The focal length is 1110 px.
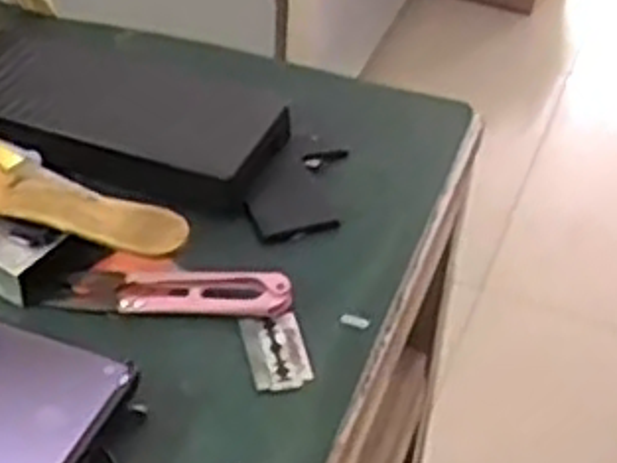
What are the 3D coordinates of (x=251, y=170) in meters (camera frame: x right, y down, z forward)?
(-0.026, -0.028, 0.504)

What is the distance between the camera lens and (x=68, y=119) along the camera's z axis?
51.6cm

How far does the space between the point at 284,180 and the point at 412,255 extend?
0.073m

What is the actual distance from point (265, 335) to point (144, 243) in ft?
0.200

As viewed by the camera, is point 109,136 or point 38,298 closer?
point 38,298

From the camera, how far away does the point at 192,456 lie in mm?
402

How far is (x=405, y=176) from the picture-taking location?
0.528m

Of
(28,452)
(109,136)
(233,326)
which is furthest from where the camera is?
(109,136)

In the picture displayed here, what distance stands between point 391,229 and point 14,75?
202mm

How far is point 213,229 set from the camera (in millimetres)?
489

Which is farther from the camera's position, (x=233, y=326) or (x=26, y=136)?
(x=26, y=136)

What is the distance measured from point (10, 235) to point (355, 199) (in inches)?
6.15

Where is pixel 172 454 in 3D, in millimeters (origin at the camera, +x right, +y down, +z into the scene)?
(-50, 81, 402)

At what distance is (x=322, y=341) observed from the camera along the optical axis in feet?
1.449

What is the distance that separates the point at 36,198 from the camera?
45.9 centimetres

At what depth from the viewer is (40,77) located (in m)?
0.542

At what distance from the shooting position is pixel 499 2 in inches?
86.06

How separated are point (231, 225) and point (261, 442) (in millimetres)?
119

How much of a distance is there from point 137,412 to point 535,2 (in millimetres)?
1885

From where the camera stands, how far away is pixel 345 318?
0.450m

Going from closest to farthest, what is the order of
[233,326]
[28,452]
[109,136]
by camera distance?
[28,452] → [233,326] → [109,136]

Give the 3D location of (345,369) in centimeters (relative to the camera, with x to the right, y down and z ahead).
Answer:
(1.4, 5.3, 42.8)

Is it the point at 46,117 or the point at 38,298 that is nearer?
the point at 38,298
